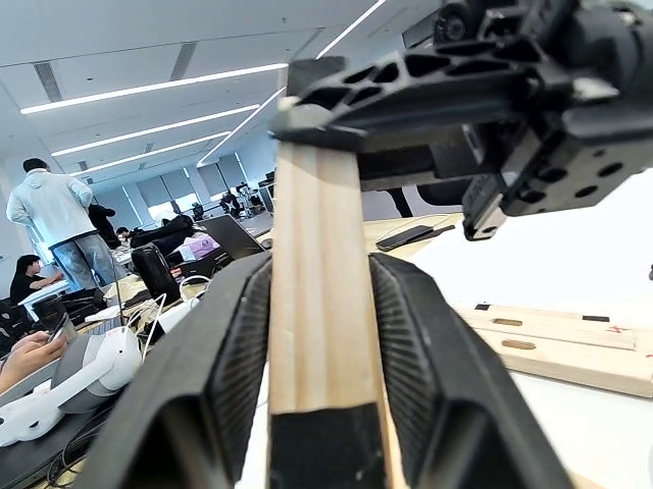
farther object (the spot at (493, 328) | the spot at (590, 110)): The spot at (493, 328)
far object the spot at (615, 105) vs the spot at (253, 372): The spot at (615, 105)
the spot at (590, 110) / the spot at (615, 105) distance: 1 centimetre
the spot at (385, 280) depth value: 8 centimetres
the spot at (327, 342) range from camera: 7 centimetres
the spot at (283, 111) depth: 10 centimetres
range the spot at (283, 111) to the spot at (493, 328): 35 centimetres
